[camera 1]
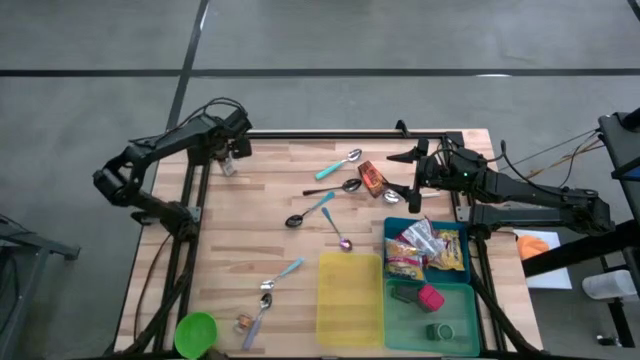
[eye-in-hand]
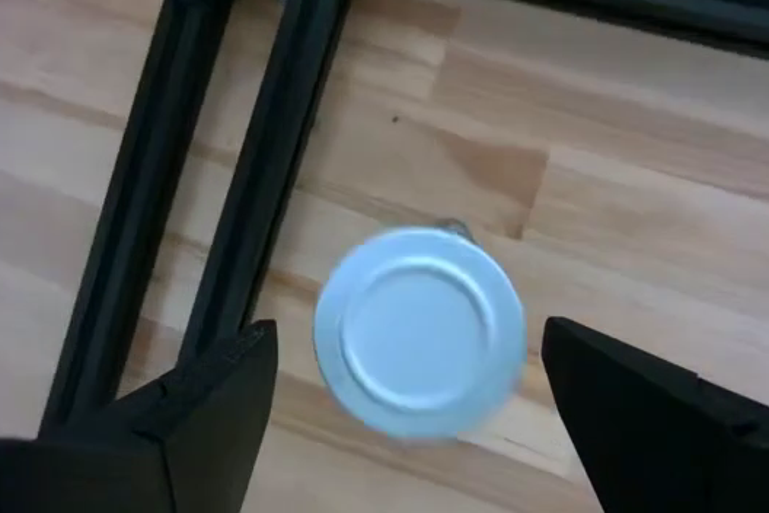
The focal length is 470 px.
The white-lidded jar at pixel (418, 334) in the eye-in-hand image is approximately 1.7 inches in width.
